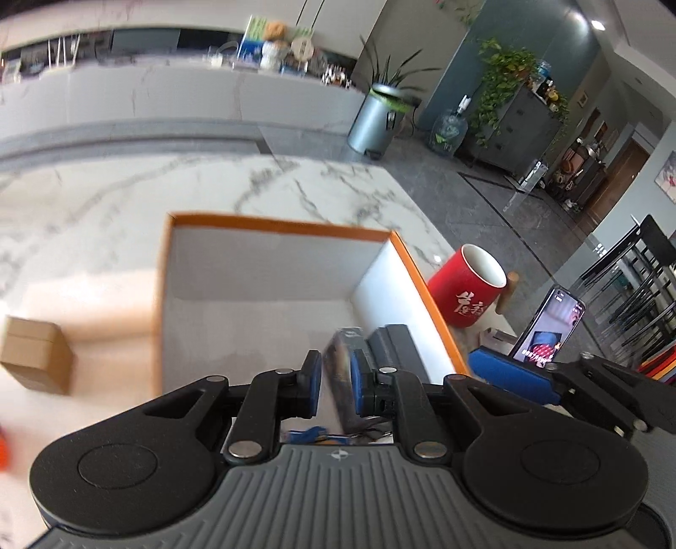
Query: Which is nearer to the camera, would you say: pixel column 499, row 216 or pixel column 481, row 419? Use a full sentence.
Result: Pixel column 499, row 216 and pixel column 481, row 419 differ in depth, and the closer of them is pixel column 481, row 419.
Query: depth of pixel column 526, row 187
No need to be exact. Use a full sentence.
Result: In camera coordinates, pixel column 526, row 187 has a depth of 3.1 m.
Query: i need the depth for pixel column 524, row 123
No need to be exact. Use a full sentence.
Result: Seen from the camera, pixel column 524, row 123 lies at a depth of 2.4 m.
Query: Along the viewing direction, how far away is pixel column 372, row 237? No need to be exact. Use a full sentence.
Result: Pixel column 372, row 237 is at a depth of 0.3 m.
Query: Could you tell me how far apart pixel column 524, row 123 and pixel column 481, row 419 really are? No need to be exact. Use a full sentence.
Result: The distance of pixel column 524, row 123 from pixel column 481, row 419 is about 3.3 m.
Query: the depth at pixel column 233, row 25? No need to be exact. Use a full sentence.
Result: Pixel column 233, row 25 is at a depth of 1.2 m.
